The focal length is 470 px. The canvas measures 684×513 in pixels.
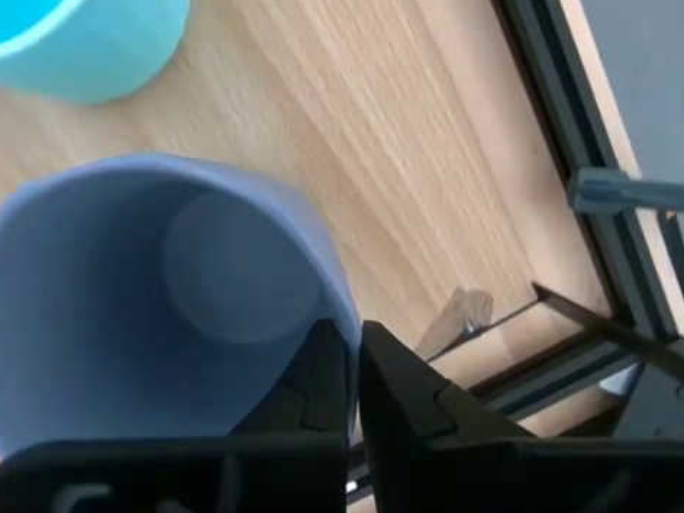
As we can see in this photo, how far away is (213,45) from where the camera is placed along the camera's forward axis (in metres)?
0.188

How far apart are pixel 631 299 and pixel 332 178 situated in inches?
6.85

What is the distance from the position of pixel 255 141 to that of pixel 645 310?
221 mm

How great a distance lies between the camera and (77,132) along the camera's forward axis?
0.613 ft

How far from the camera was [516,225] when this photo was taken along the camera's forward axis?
25.7 centimetres

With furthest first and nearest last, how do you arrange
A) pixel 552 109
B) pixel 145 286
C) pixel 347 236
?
1. pixel 552 109
2. pixel 347 236
3. pixel 145 286

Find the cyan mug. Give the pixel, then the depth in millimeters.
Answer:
(26, 38), 95 millimeters

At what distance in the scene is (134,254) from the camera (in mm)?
146

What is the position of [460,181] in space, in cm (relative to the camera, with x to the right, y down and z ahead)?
(5.1, -3.3, 20.9)

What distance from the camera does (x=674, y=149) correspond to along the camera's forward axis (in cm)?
111.2

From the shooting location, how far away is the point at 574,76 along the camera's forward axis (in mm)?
228

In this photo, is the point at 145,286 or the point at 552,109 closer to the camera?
the point at 145,286

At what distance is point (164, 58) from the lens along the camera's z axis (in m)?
0.177

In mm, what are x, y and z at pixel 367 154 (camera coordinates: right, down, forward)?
(11, -44, 203)

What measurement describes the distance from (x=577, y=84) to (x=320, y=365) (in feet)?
0.697

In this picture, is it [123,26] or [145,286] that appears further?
[145,286]

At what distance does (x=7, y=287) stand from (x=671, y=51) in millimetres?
1332

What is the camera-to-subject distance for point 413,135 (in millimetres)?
204
